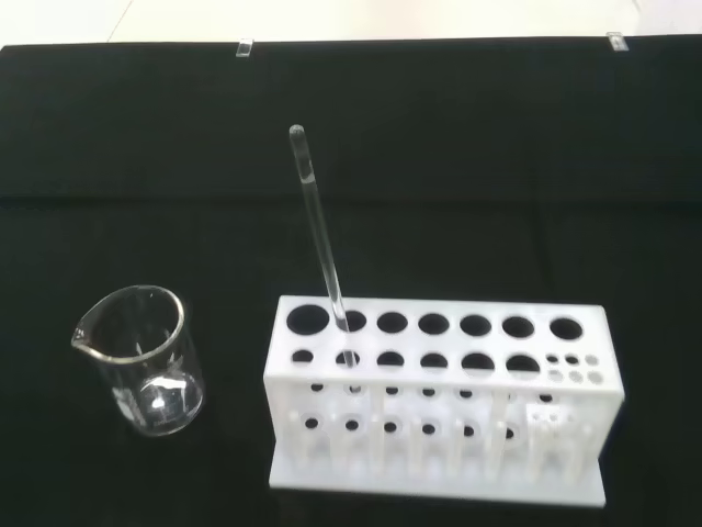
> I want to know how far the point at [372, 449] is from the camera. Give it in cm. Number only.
46
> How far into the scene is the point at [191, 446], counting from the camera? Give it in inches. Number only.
20
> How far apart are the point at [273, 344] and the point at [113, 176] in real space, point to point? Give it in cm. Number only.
37
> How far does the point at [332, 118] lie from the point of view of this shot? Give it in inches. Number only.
31
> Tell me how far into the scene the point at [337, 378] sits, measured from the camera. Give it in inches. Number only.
17
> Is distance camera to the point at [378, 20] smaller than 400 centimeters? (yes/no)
Yes.
